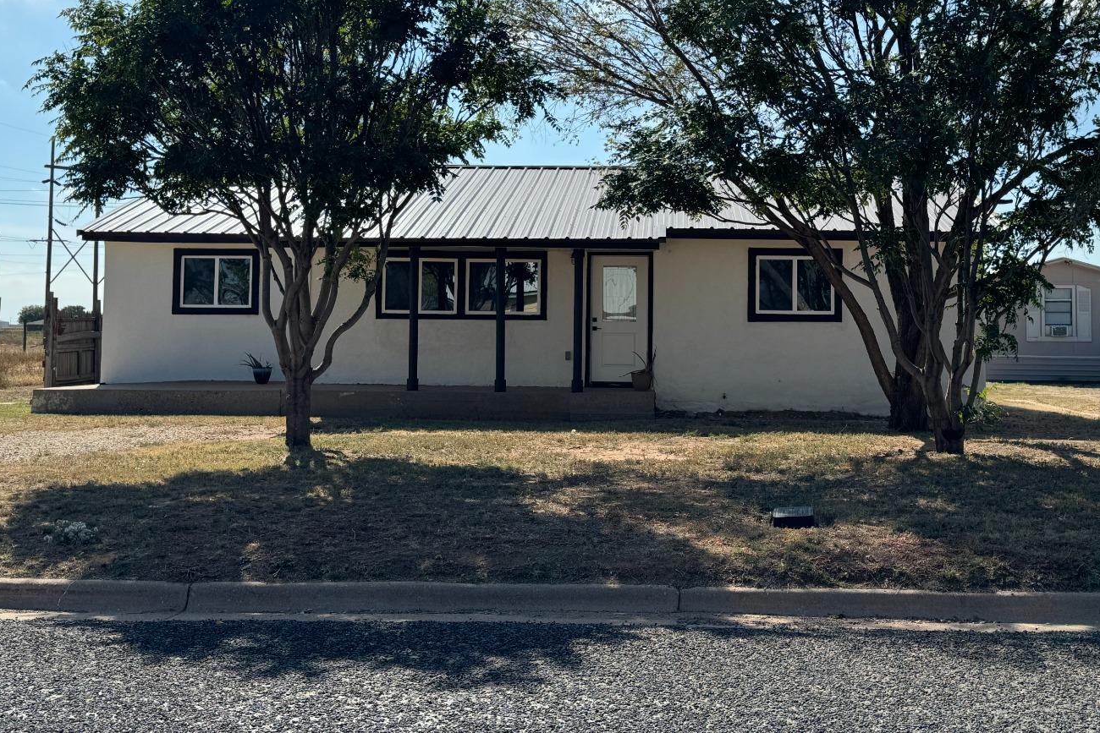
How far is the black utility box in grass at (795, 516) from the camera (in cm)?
783.2
